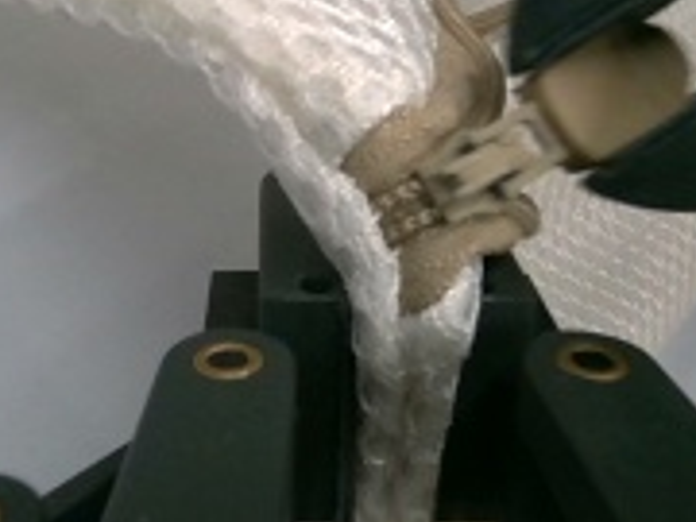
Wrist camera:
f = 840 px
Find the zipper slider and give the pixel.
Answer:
(450,183)
